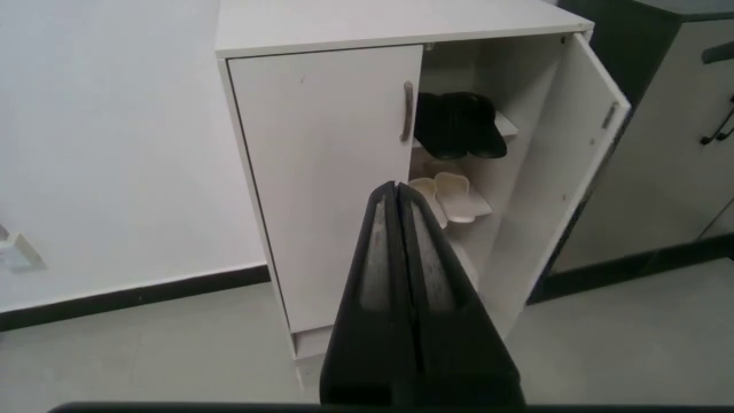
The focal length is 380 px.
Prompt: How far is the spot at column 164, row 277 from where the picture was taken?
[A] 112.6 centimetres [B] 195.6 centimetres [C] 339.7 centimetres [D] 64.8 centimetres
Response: [A]

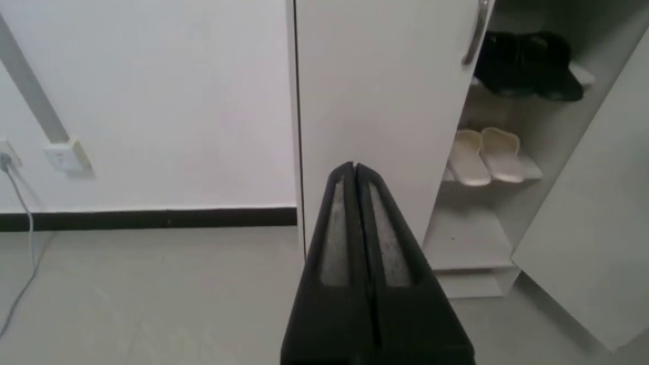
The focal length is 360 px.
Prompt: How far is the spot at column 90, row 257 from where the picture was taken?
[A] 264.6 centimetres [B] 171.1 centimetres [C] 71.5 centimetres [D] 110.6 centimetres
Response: [D]

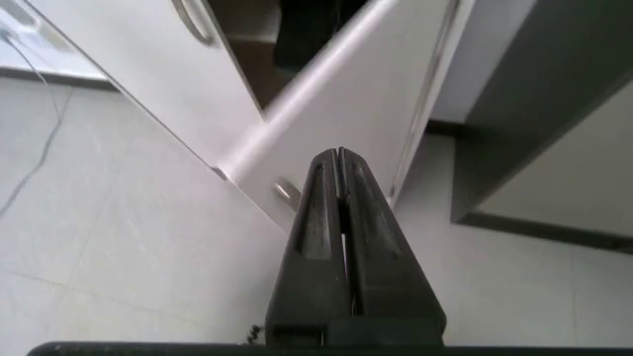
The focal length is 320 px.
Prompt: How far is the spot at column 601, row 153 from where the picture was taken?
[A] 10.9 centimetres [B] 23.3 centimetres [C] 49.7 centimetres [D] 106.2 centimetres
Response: [C]

